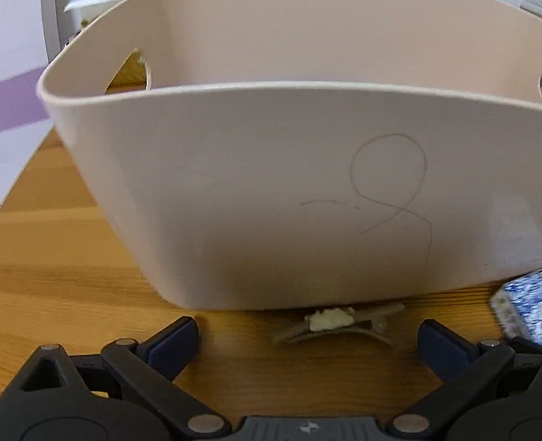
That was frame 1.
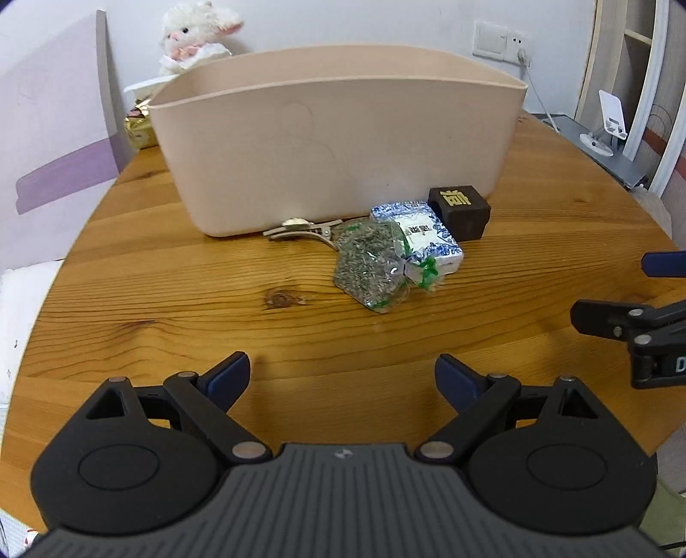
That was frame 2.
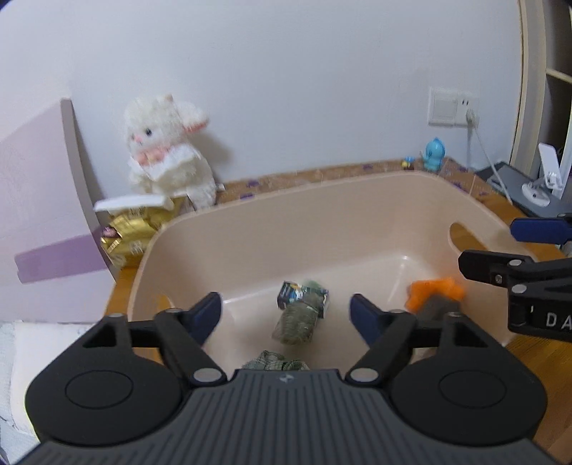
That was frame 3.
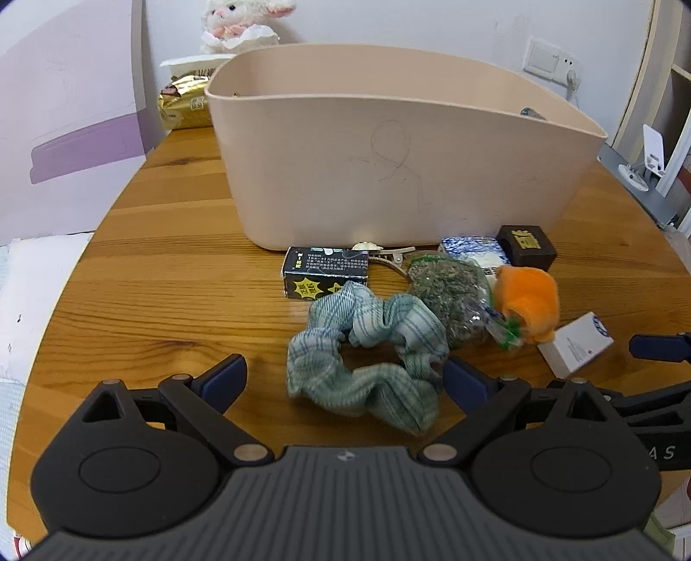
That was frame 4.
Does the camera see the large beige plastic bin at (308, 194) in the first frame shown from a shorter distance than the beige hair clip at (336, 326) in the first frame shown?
Yes.

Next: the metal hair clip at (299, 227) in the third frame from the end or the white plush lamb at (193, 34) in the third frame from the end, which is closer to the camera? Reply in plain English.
The metal hair clip is nearer.

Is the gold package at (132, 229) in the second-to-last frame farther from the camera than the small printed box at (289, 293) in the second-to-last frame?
Yes.

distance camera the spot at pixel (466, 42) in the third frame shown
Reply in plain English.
16.2 inches from the camera.

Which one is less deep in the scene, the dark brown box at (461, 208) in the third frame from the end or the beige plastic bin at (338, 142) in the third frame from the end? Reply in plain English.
The beige plastic bin is closest.

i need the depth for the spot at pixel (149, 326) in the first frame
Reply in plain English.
Estimated at 6.3 inches.

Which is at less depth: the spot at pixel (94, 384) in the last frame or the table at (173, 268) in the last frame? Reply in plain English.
That's the spot at pixel (94, 384) in the last frame.

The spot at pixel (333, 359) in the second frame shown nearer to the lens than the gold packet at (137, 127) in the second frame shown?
Yes.

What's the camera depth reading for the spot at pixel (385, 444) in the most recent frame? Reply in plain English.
Around 5.9 inches.

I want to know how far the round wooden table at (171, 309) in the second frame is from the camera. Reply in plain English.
About 7.8 inches.

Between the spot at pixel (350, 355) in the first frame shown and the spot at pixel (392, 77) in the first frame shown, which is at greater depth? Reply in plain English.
The spot at pixel (392, 77) in the first frame shown sits farther back.

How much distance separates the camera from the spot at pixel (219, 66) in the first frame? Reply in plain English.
Somewhere near 9.8 inches.

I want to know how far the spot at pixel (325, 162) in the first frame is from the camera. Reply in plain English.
3.2 inches, roughly.

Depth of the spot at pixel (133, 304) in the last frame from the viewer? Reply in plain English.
Depth: 7.6 inches.

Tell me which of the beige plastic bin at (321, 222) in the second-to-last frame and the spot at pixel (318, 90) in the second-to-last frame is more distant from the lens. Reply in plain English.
My answer is the spot at pixel (318, 90) in the second-to-last frame.

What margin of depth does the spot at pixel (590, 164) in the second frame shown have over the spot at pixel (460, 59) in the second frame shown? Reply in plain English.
Around 4.0 inches deeper.

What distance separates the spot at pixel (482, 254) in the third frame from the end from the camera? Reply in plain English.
Estimated at 9.1 inches.

